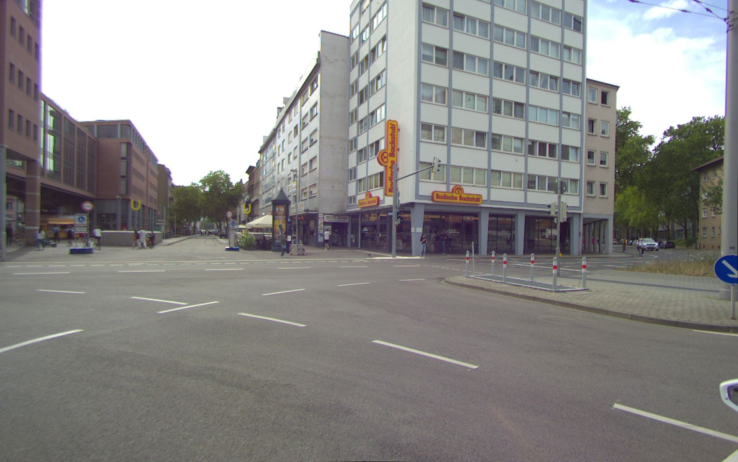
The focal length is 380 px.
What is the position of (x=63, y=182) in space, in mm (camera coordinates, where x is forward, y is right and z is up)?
(53097, -43322, 6924)

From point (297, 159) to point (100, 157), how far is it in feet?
145

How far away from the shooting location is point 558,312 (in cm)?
838

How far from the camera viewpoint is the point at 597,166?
36.1 meters

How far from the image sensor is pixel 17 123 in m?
28.4

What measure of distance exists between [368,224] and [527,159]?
1770 cm

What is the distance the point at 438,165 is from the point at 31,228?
33.3 meters

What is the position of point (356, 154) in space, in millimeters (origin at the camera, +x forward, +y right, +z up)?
(37742, -1538, 7582)

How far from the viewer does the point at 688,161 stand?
64.7 metres

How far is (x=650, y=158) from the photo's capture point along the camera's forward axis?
6894cm

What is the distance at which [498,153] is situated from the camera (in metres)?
30.8

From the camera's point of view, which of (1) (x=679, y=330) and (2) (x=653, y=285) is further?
(2) (x=653, y=285)

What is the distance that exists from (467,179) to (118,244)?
110 ft

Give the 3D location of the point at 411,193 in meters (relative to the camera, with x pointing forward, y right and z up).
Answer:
(27.51, 2.90, 2.78)

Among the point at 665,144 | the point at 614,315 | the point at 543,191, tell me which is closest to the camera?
the point at 614,315

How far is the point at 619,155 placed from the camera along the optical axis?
67274 millimetres

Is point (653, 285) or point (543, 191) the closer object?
point (653, 285)

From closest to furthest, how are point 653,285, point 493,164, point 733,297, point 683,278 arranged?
1. point 733,297
2. point 653,285
3. point 683,278
4. point 493,164

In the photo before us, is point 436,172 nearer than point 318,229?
Yes

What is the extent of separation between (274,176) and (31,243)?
3656cm

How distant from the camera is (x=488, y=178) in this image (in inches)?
1196

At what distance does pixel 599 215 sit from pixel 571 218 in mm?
3798

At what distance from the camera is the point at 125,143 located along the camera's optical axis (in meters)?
67.2
